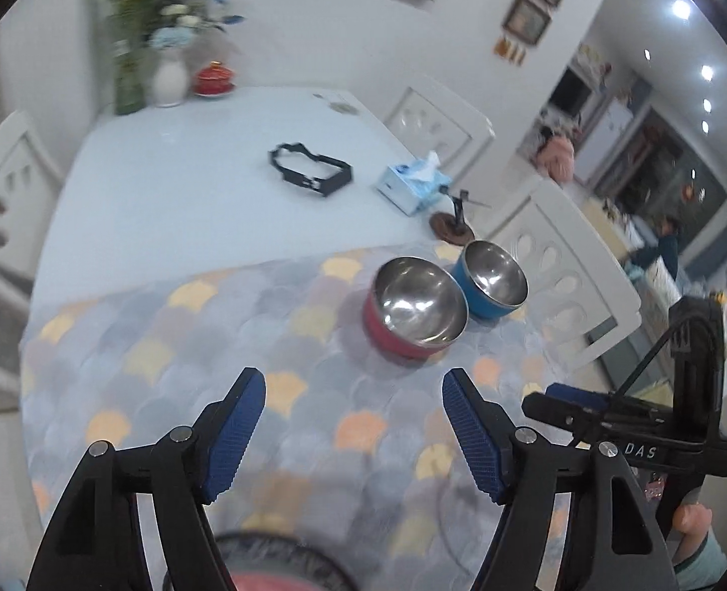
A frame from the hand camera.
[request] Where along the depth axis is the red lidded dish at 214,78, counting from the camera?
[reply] Somewhere near 55.6 centimeters.
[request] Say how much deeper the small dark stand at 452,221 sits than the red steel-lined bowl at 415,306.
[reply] 17.0 centimeters, approximately.
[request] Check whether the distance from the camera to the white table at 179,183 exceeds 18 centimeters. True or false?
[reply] True
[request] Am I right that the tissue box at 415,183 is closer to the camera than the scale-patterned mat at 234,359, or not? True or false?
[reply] False
